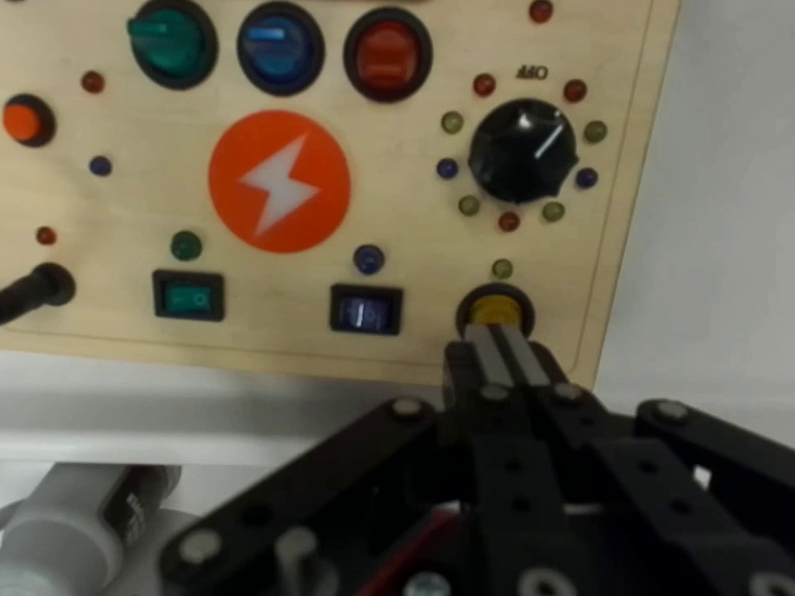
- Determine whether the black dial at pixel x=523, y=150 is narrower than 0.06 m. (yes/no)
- yes
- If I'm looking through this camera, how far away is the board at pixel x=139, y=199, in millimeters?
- The camera is 171 mm from the board at pixel x=139, y=199.
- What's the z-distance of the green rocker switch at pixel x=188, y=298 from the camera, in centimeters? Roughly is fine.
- About 18 cm from the camera.
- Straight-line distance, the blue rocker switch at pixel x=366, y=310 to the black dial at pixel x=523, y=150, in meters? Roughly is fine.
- Looks like 0.06 m.
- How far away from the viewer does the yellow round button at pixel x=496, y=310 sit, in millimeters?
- That's 168 mm.
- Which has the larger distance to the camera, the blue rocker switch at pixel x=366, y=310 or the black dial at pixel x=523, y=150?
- The blue rocker switch.
